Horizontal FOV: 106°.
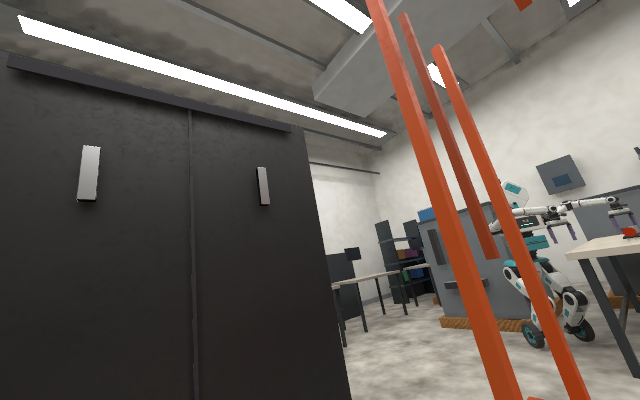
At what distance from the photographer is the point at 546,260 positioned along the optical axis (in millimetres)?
2235

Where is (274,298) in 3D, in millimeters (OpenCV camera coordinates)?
(-225, 488, 1203)

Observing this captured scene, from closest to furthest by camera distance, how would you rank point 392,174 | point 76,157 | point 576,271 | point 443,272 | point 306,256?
point 76,157 < point 306,256 < point 443,272 < point 576,271 < point 392,174

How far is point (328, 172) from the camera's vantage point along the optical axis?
23.601ft

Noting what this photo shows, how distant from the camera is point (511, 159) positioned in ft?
17.023

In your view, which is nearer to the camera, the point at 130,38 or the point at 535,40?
the point at 130,38

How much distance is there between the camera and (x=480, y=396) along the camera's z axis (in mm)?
1607

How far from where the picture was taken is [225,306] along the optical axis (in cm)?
106.6

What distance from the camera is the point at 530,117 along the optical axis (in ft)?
16.277

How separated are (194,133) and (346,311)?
4.561m

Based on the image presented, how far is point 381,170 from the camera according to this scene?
7945 millimetres

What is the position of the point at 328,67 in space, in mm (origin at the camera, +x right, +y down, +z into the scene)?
(152, -2370, 4346)

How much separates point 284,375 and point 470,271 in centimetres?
98.6

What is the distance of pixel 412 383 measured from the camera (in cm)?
193.2

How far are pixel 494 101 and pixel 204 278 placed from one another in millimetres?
6764

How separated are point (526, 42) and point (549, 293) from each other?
4857 millimetres

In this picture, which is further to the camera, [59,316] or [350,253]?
[350,253]

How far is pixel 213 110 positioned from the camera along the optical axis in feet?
4.329

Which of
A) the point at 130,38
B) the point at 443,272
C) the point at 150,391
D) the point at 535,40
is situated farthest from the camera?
the point at 535,40

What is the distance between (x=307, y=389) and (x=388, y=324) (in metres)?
3.156

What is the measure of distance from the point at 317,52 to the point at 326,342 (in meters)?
4.455

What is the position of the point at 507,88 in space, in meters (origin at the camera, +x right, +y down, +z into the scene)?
(4.082, -2.427, 5.291)

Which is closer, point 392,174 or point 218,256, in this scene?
point 218,256
